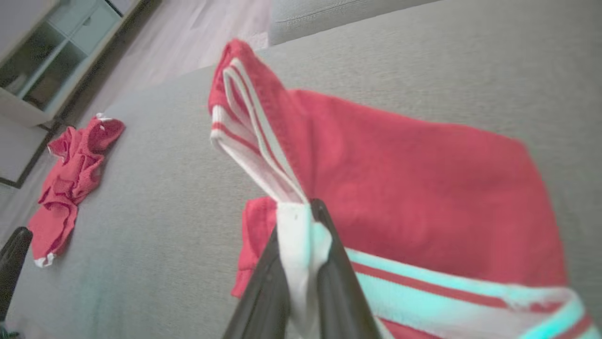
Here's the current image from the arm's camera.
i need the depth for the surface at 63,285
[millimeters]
It's about 326 mm away.
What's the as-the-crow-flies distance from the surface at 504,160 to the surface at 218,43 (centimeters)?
149.4 cm or so.
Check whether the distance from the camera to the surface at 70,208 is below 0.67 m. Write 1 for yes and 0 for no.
1
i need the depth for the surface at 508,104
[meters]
Depth: 0.185 m.
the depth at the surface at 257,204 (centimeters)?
Its depth is about 21.4 cm.
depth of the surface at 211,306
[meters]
That's 0.218 m.
